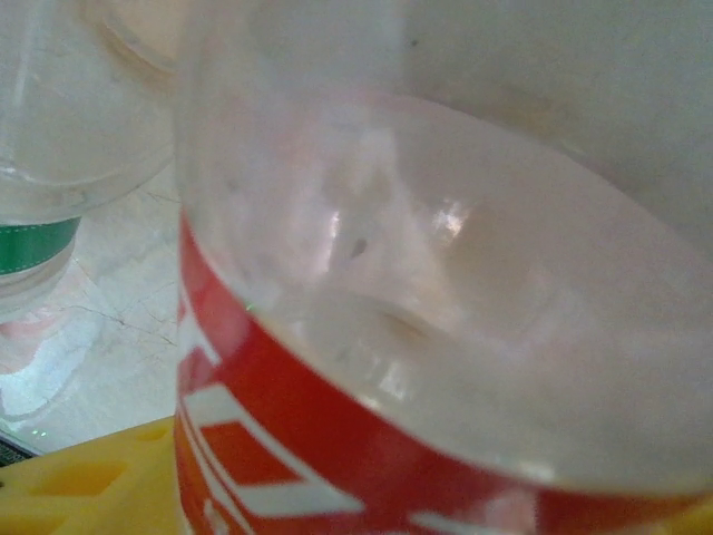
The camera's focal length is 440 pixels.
**Say the depth of the spot at 348,347. I need it in inches. Roughly is fine.**
It's roughly 4 in from the lens.

**How far is the spot at 675,266 from where the picture was taken in inches? Roughly is fine.**
It's roughly 3 in from the lens.

**Does the spot at 232,272 lie beyond 10 in of the camera? Reply YES or NO.**
NO

**What depth would a depth sensor at the camera report for the spot at 277,204 in inches? Roughly is fine.**
That's 4 in.

**Next: depth of the spot at 388,298 minus depth of the spot at 643,475. I need it in inches. Roughly is fine.**
1 in.

